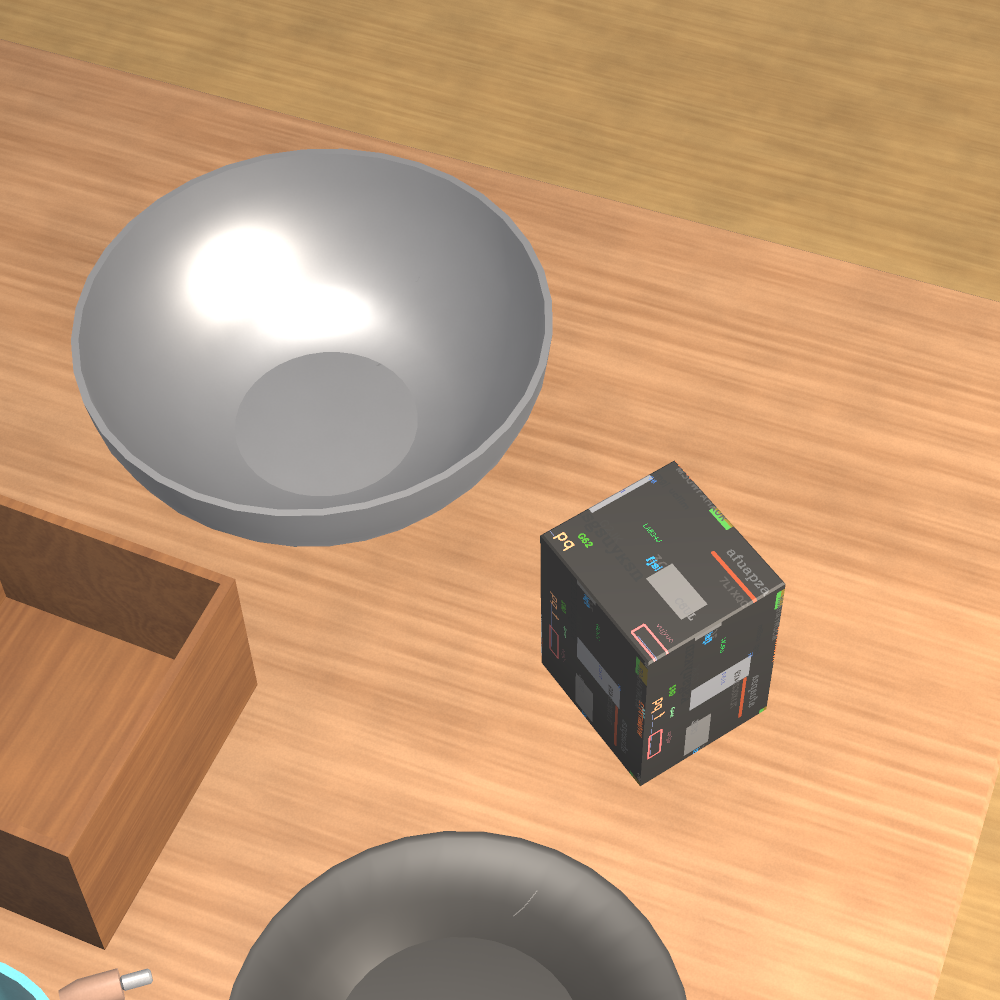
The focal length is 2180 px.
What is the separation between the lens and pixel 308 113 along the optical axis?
1.957 m

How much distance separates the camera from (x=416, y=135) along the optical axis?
1938mm

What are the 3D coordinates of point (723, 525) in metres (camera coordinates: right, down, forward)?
(0.080, 0.009, 0.780)

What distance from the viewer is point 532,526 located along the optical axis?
0.889m

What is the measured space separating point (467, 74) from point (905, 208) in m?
0.416

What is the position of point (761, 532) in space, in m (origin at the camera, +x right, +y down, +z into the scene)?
(0.106, 0.013, 0.885)

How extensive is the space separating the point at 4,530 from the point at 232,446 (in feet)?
0.391

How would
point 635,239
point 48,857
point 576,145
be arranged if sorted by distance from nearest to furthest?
point 48,857 → point 635,239 → point 576,145

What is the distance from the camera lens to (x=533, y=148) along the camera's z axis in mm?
1926

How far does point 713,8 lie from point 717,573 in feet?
4.444

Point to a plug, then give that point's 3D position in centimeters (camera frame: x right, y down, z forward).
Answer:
(105, 985), at (-13.8, 17.0, 76.3)

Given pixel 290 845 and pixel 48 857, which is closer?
pixel 48 857

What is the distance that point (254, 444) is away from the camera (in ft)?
2.990

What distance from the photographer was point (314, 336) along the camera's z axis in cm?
94.3

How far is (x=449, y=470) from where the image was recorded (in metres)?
0.820

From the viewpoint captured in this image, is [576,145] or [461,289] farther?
[576,145]

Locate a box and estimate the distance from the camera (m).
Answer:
(658, 620), 0.757 m

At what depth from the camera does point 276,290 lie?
3.097ft

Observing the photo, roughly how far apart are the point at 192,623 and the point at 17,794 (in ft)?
0.300
